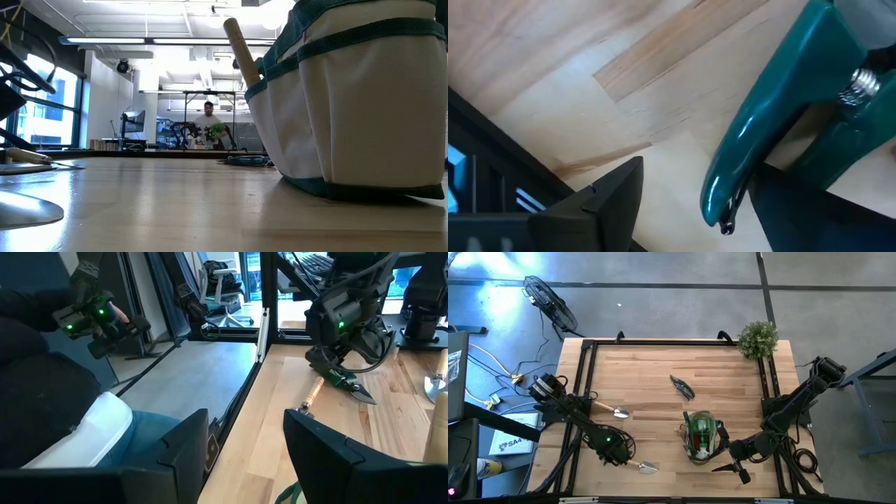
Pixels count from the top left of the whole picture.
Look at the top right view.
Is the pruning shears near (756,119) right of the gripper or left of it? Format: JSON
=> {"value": "right"}
